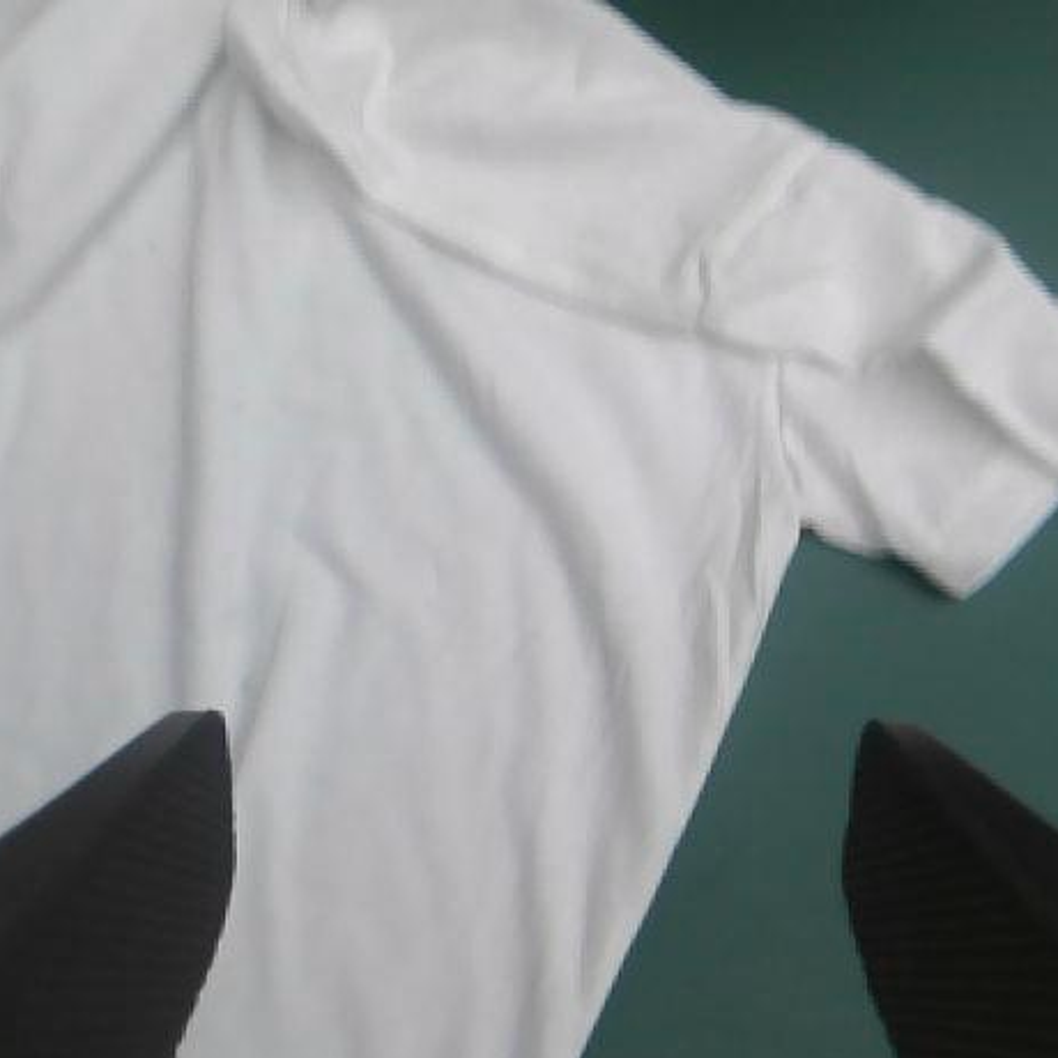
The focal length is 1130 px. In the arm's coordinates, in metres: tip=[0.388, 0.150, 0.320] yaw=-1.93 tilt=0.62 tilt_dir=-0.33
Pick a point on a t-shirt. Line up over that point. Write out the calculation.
T-shirt: at (380, 380)
Where the gripper would land: (539, 799)
Gap right in the image: about -0.055 m
Gap up in the image: about 0.132 m
Image right, in the arm's axes = (cos(yaw), sin(yaw)) = (cos(-1.93), sin(-1.93)) = (-0.352, -0.936)
Image up, in the arm's axes = (-sin(yaw), cos(yaw)) = (0.936, -0.352)
Move = gap right * image right + gap up * image up = -0.055 * (-0.352, -0.936) + 0.132 * (0.936, -0.352) = (0.143, 0.005) m
Target = tip + move = (0.388, 0.150) + (0.143, 0.005) = (0.531, 0.155) m
Distance to move = sqrt(0.143^2 + 0.005^2) = 0.143 m
Lined up to begin with (within 0.02 m)? 0.143 >= 0.02, so no
